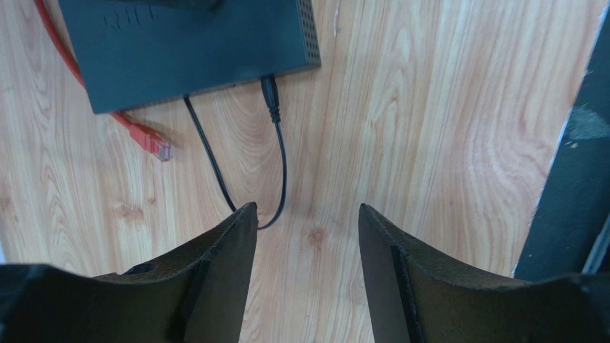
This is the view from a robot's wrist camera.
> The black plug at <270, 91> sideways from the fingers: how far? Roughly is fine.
For the black plug at <270, 91>: 21 millimetres left.
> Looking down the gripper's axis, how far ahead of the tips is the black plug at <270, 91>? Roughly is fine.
64 millimetres more.
